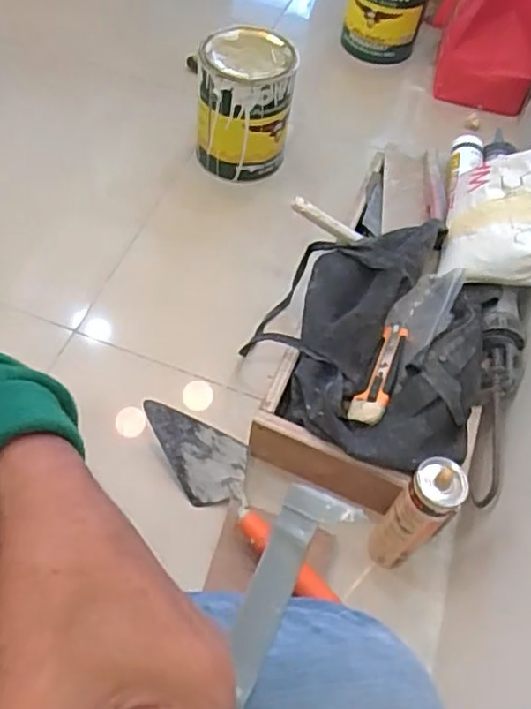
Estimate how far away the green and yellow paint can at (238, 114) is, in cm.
113.7
